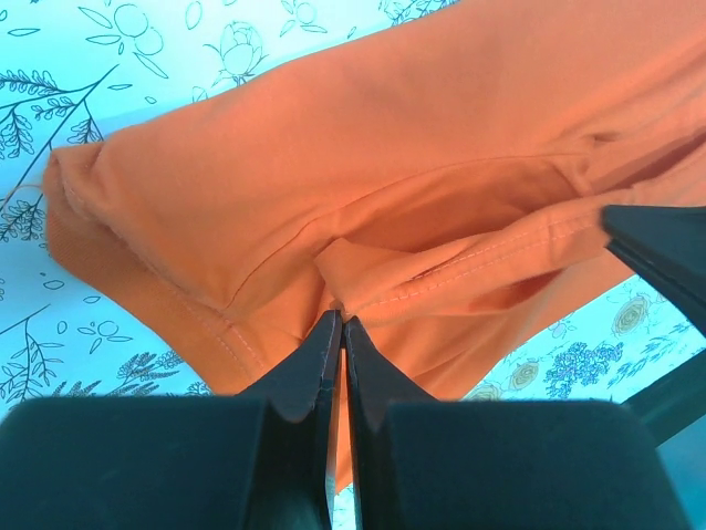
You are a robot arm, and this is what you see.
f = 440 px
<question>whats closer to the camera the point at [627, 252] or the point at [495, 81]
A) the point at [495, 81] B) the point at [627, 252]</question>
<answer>B)</answer>
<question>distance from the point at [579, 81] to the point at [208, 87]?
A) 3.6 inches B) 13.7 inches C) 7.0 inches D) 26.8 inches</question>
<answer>C)</answer>
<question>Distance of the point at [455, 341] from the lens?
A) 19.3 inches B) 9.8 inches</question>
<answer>B)</answer>
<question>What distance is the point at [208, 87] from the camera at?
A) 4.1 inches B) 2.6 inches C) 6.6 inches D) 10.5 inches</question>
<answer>C)</answer>
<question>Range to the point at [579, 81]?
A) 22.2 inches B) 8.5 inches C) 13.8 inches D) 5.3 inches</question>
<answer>B)</answer>
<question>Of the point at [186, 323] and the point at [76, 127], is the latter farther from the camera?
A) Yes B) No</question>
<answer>B)</answer>
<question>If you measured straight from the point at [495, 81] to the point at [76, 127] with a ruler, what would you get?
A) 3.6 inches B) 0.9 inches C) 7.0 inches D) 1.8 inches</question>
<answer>C)</answer>
